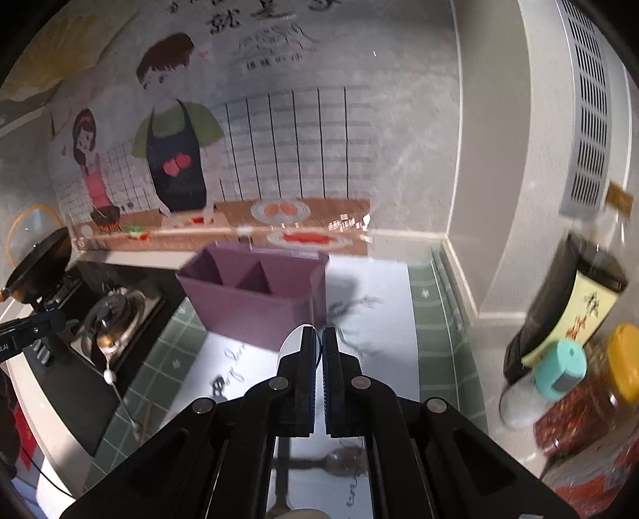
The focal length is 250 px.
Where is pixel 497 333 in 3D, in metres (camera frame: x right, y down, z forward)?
(0.237, 0.082, 0.256)

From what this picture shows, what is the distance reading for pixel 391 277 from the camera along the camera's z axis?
0.417 m

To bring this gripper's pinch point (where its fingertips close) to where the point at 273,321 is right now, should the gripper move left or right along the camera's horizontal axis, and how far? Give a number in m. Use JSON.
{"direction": "left", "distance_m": 0.052}

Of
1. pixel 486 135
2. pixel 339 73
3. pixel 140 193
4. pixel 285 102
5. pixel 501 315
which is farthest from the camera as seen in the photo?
pixel 140 193

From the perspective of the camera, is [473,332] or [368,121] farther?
[368,121]

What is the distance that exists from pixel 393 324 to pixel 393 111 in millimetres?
321

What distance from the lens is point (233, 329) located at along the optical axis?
31.4 cm

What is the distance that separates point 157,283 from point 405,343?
0.425m

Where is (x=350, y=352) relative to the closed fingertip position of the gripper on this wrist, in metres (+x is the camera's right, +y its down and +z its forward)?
(0.041, 0.068, 0.175)

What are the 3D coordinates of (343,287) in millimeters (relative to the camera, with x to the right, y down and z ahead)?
(41, 26, 406)

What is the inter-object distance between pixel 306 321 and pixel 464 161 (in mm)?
329

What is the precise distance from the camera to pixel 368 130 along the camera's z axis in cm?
33.2

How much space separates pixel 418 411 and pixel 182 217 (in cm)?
58.5

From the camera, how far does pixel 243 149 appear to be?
38.5 centimetres

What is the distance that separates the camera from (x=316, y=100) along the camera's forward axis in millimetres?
316

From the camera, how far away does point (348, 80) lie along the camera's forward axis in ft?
0.942

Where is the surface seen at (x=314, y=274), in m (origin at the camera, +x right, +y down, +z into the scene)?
(-0.005, 0.003, 0.268)

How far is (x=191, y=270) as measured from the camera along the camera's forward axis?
1.011 feet

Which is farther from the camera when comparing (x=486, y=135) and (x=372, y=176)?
(x=372, y=176)

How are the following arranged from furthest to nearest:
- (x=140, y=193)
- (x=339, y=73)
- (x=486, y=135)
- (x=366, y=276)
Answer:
1. (x=140, y=193)
2. (x=366, y=276)
3. (x=339, y=73)
4. (x=486, y=135)

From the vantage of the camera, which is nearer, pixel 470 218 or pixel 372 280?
pixel 470 218

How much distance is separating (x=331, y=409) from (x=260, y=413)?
23mm

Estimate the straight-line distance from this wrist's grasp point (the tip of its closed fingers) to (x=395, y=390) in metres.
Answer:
0.184

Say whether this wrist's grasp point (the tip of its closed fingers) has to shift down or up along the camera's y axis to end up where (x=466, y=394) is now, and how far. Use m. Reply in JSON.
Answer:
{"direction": "down", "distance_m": 0.104}

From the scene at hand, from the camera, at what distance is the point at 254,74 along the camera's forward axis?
0.974 feet

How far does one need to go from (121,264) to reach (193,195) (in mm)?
328

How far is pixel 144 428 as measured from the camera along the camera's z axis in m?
0.207
